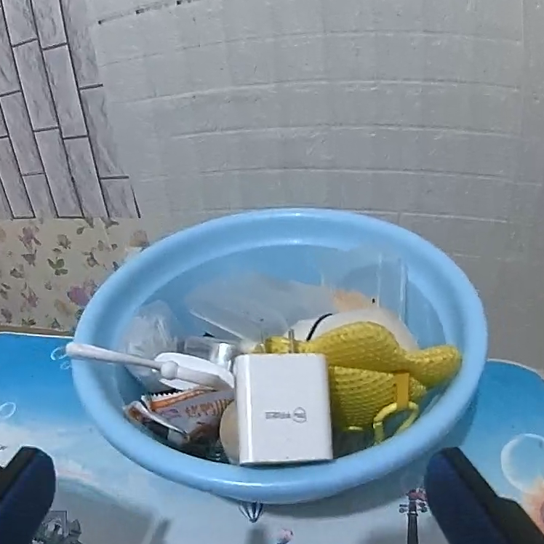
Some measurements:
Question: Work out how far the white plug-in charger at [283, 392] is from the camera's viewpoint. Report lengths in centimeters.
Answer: It's roughly 17.4 cm from the lens.

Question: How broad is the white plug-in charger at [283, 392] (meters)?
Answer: roughly 0.037 m

